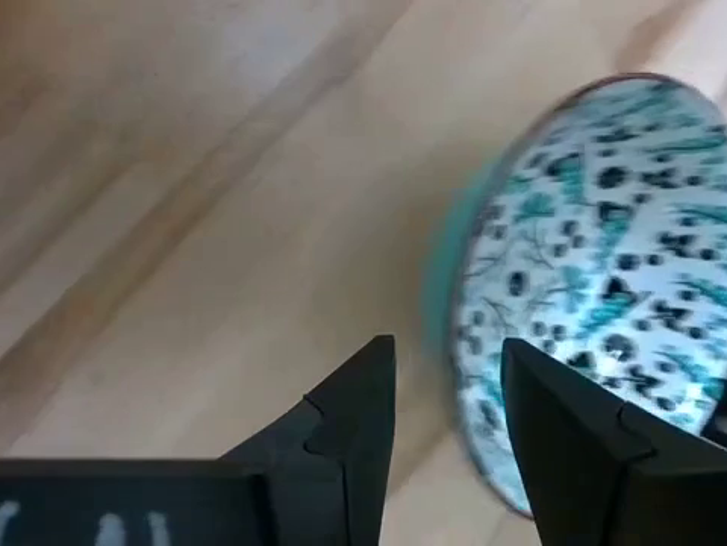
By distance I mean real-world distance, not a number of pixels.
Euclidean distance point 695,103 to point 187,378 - 16 centimeters
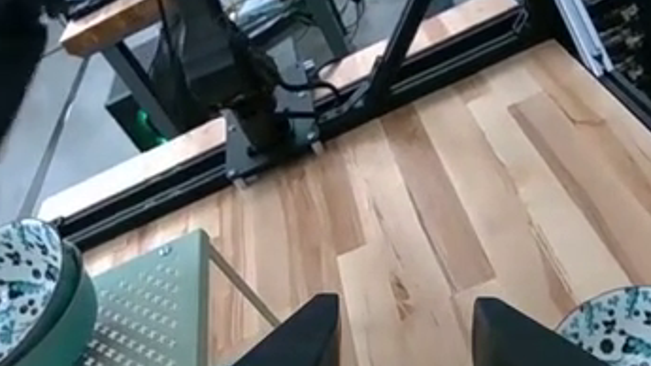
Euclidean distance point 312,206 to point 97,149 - 305 centimeters
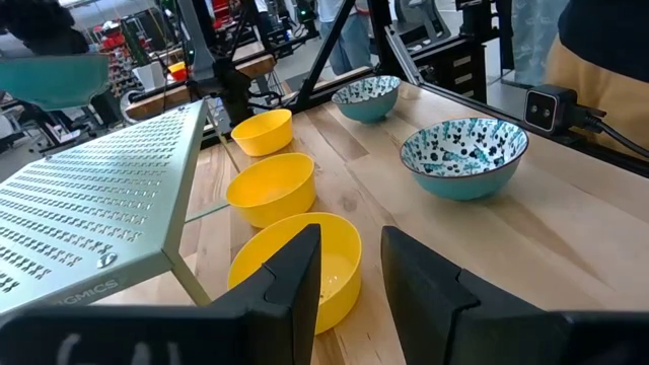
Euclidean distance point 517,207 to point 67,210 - 39 centimeters
